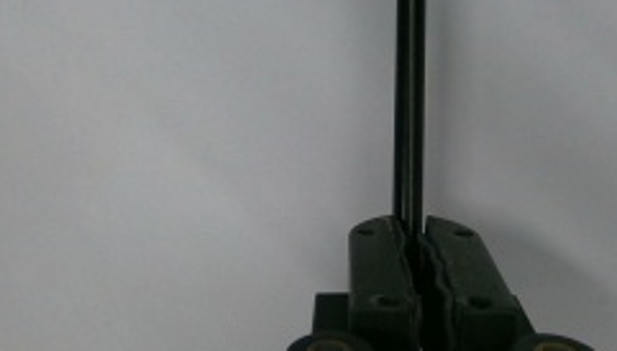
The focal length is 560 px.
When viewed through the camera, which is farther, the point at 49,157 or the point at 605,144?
the point at 49,157

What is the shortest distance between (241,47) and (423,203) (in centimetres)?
5.7

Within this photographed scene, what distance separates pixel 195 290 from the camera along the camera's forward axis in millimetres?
130

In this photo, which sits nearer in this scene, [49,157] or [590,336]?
[590,336]

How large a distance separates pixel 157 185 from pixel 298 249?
0.04 metres

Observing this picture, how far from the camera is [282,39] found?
136 millimetres

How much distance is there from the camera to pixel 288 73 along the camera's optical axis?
0.14 meters

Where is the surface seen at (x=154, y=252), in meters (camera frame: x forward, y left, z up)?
(0.133, 0.036, -0.018)

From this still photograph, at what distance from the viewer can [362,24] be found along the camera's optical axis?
0.438 ft

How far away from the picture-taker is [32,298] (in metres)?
0.14

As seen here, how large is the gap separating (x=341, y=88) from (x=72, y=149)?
67mm

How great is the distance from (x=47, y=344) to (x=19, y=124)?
54 mm

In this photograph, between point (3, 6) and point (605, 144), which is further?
point (3, 6)

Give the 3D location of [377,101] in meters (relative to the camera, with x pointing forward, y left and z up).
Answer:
(0.130, -0.016, 0.017)

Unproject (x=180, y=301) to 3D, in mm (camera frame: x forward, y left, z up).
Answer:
(130, 29, -29)

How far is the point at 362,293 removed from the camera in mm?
77

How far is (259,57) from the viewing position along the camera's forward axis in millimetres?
136

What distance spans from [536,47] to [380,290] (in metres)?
0.08

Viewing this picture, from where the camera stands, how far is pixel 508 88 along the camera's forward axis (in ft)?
0.41

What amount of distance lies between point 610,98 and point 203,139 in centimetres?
9.4

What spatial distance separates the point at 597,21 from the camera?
0.12 m
